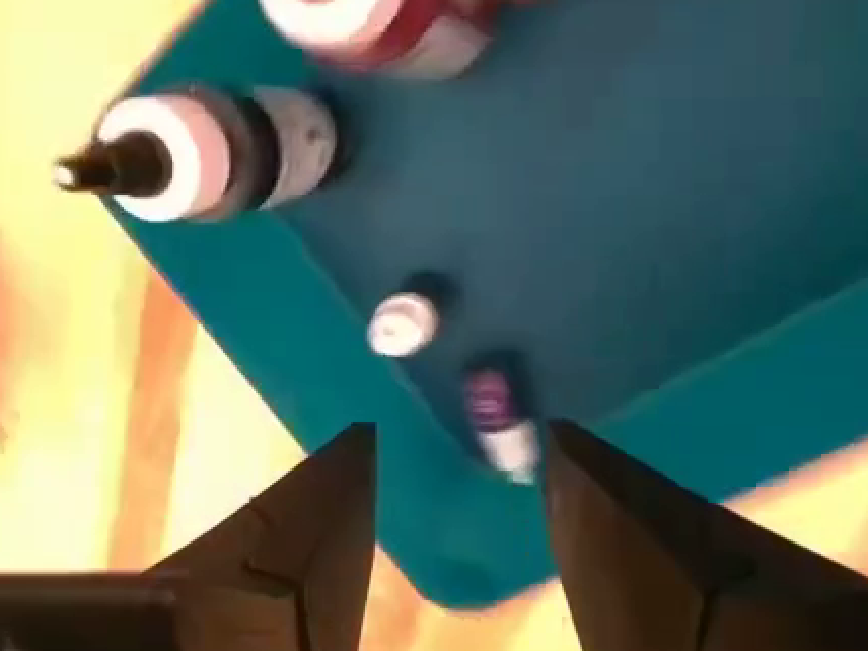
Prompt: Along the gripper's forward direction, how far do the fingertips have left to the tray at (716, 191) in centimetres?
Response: 11.1 cm

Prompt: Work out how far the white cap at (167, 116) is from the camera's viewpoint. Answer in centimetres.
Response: 14.1 cm

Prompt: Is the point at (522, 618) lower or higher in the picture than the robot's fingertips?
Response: lower

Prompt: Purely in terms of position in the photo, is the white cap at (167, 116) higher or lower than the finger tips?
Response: higher

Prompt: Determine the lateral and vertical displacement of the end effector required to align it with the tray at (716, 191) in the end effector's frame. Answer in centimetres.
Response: right: 8.7 cm / up: 2.9 cm

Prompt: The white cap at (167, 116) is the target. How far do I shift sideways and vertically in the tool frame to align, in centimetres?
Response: left: 6.1 cm / up: 5.2 cm

